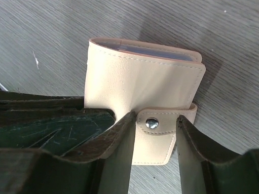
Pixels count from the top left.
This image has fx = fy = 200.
how far is the hand from the card holder at (143, 81) at the finger tips
(Unit: millimetres)
33 mm.
